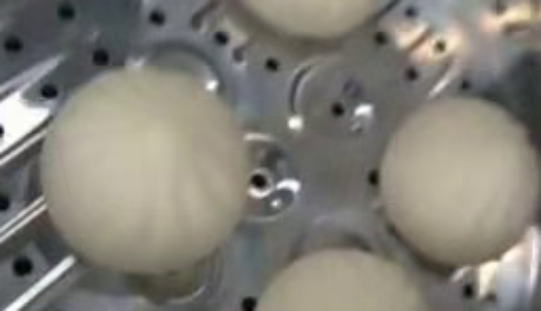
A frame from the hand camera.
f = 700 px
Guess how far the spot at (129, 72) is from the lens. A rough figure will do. 272 millimetres.
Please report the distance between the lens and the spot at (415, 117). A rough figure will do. 305 millimetres.
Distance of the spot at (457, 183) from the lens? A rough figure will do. 276 millimetres.
